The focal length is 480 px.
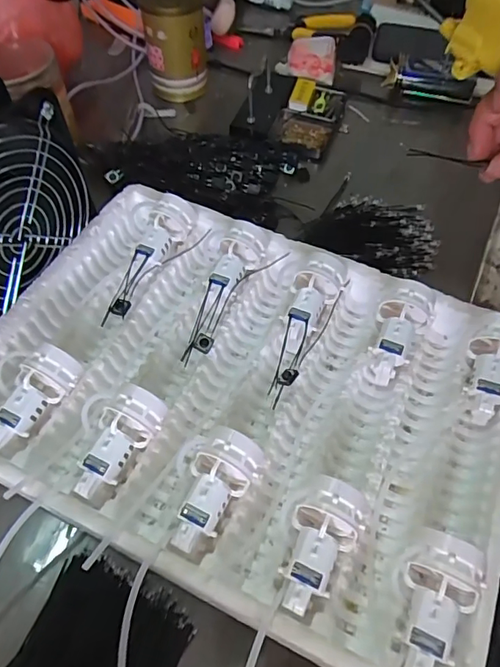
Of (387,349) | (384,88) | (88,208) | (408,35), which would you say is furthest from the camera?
(408,35)

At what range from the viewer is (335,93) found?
54.1 cm

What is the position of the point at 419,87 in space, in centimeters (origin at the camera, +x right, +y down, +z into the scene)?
(19.2, -27.9, 54.4)

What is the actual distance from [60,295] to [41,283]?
0.021m

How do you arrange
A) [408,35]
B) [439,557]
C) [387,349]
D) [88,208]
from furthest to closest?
[408,35] > [88,208] > [387,349] > [439,557]

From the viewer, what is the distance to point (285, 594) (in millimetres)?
254

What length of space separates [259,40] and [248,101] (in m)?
0.214

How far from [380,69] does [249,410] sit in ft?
1.549

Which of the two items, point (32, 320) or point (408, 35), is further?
point (408, 35)

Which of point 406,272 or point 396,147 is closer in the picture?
point 406,272

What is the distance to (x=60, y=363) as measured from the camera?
30.7 centimetres

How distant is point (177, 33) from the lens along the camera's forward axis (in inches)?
19.04

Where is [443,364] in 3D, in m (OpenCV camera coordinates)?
(0.146, 0.023, 0.367)

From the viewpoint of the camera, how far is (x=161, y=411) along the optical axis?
0.299 meters

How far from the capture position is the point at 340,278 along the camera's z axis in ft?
1.167

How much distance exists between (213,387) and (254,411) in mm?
35

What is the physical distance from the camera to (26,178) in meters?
0.314

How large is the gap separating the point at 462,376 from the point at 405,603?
0.151 meters

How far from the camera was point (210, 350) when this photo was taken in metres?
0.348

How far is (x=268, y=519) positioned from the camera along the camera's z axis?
11.88 inches

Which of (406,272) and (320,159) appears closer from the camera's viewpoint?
(406,272)

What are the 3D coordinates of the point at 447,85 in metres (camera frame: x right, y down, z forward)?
(0.222, -0.279, 0.541)

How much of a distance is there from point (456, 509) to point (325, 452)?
9.0cm
